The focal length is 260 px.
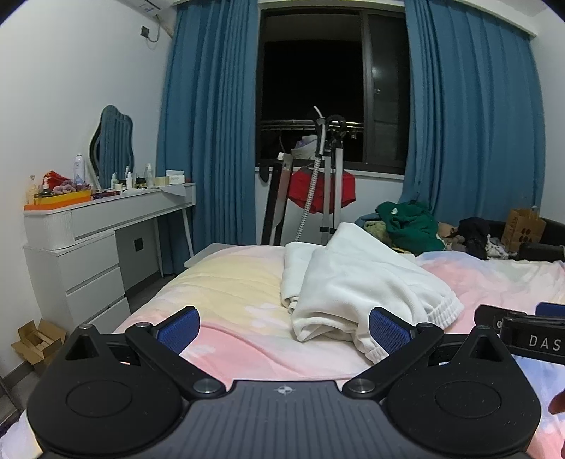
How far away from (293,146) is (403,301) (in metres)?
2.248

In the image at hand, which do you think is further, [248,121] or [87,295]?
[248,121]

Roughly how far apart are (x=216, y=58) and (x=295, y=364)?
223.8 centimetres

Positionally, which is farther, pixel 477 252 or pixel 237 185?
pixel 237 185

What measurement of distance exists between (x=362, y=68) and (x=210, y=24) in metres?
1.358

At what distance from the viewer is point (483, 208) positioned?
168.3 cm

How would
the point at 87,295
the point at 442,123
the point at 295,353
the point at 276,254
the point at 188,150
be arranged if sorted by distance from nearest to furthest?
the point at 295,353, the point at 276,254, the point at 87,295, the point at 442,123, the point at 188,150

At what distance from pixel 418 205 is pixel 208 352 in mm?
1675

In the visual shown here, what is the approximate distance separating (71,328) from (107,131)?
120.4cm

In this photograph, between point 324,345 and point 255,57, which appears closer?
point 324,345

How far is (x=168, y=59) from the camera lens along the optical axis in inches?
69.24

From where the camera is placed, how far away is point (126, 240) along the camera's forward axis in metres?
1.704

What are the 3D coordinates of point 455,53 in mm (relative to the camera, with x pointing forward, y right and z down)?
(1346, 1318, -1512)

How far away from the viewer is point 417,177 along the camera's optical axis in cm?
166.1

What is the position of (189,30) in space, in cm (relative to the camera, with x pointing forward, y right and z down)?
(167.7, -87.3, -193.7)

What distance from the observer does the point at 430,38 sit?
134.3 cm

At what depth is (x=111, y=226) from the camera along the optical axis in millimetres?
1090

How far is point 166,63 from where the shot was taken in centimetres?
176.0

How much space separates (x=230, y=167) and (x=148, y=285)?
1151 mm

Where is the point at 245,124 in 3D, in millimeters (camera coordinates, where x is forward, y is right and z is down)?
(1828, -311, -911)

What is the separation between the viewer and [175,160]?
1963 millimetres

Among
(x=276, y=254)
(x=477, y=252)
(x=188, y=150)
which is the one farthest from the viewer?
(x=188, y=150)

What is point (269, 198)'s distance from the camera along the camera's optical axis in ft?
3.837
